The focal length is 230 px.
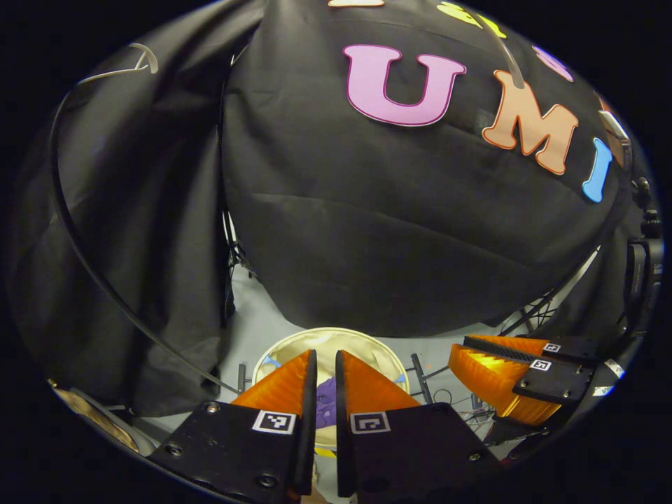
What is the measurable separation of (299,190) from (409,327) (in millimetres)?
707

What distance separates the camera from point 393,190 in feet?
1.765

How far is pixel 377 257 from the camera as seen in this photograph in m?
0.650

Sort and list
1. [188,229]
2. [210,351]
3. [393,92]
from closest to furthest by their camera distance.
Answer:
[393,92] → [188,229] → [210,351]

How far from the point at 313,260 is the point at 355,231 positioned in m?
0.173

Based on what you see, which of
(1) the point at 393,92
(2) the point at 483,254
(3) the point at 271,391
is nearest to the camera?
(3) the point at 271,391

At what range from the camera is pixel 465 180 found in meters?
0.481

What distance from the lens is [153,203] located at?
0.379m

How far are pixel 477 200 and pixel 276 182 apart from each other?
553mm

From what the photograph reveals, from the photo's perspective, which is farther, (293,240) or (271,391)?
(293,240)

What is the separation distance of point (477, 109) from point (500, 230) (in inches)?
15.68

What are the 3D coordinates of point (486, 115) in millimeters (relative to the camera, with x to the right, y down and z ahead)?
(367, -373, 347)

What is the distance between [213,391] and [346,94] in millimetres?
1162

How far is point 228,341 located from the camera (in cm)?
76.6

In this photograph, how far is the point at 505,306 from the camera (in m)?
0.633

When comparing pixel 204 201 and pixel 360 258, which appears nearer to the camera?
pixel 204 201

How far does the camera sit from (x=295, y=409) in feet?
0.258

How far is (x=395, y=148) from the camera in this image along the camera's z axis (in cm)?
47.9

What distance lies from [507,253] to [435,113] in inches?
20.02

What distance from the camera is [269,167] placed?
551 mm

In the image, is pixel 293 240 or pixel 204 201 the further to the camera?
pixel 293 240

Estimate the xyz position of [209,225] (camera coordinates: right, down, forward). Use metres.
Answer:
(-0.357, -0.088, 0.559)

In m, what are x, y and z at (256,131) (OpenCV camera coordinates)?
(-0.213, -0.374, 0.499)
